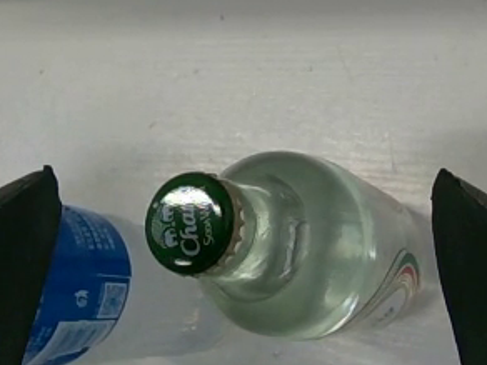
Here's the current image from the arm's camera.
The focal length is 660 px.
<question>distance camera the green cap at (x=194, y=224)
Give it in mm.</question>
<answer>170</answer>
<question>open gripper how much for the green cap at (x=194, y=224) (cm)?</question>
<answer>2.6</answer>
